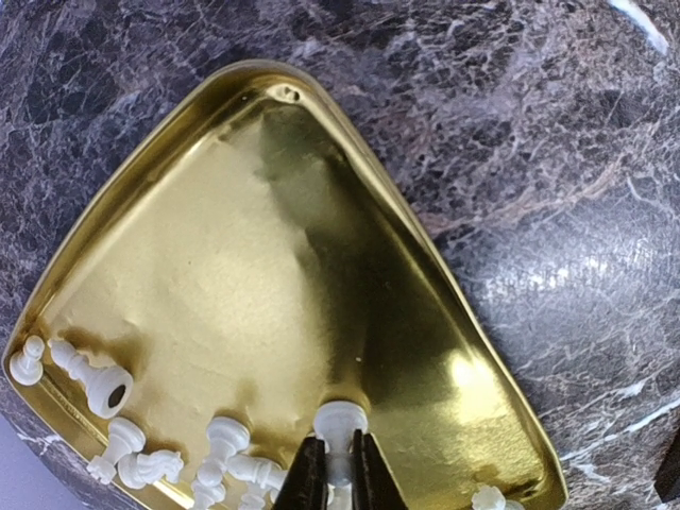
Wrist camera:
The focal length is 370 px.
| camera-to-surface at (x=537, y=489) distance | 4in |
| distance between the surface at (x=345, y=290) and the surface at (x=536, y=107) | 2in |
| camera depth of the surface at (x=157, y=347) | 4in |
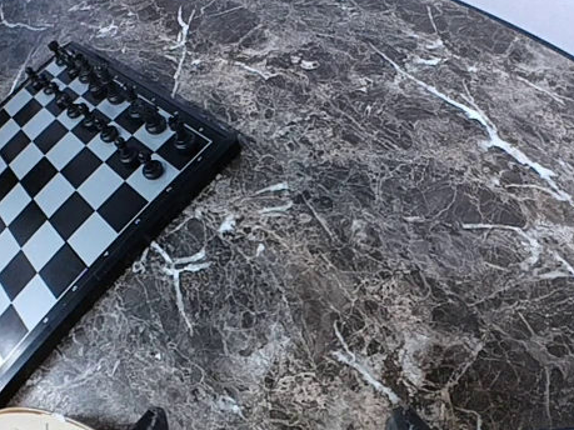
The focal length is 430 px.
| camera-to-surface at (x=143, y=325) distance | 10in |
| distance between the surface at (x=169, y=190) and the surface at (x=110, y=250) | 2in |
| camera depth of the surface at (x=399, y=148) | 12in |
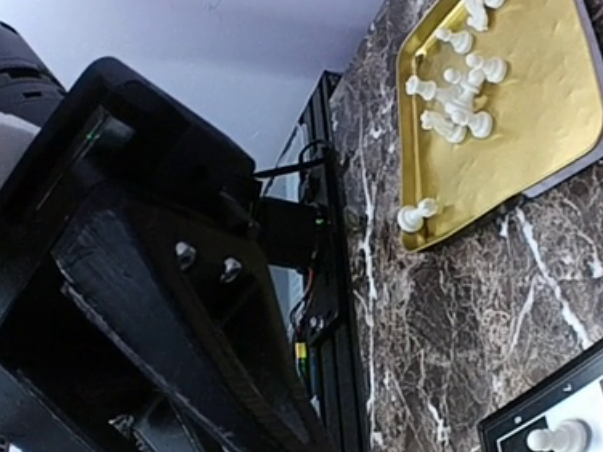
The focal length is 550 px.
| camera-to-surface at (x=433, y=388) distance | 12in |
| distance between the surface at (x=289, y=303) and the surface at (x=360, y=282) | 6in |
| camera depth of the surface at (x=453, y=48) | 14in |
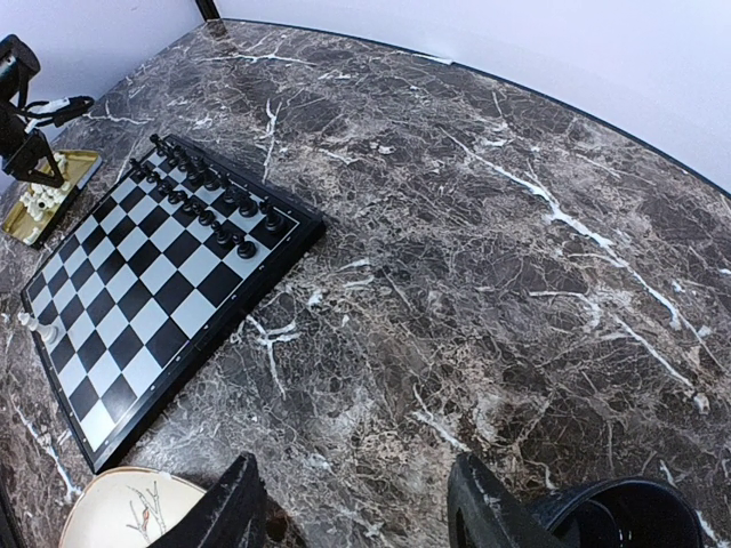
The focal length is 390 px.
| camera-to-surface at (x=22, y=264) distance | 16in |
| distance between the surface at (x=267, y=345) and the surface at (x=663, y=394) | 11in |
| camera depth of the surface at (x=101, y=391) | 11in |
